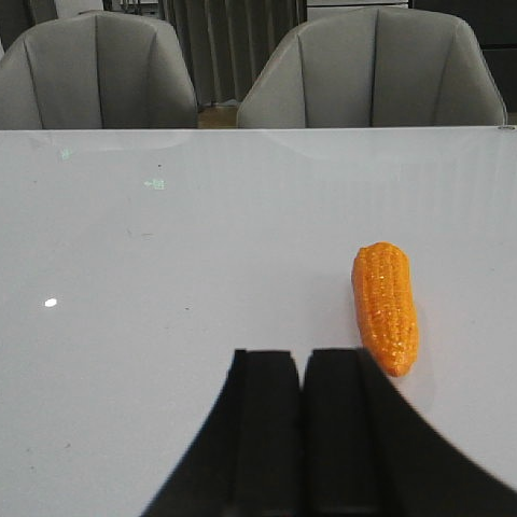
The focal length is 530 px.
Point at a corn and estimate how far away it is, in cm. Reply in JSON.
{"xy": [380, 277], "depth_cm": 39.9}
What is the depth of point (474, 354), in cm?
37.7
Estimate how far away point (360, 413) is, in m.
0.10
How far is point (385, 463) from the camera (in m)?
0.08
